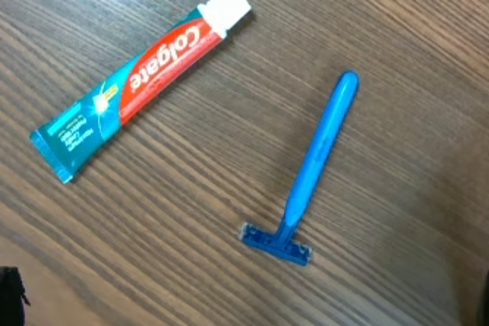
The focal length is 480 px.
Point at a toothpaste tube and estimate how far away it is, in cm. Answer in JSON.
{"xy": [82, 129], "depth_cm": 26.1}
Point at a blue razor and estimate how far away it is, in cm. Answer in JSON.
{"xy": [277, 244], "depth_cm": 26.9}
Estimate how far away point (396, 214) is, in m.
0.278
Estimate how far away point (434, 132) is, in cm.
27.1
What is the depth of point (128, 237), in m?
0.281
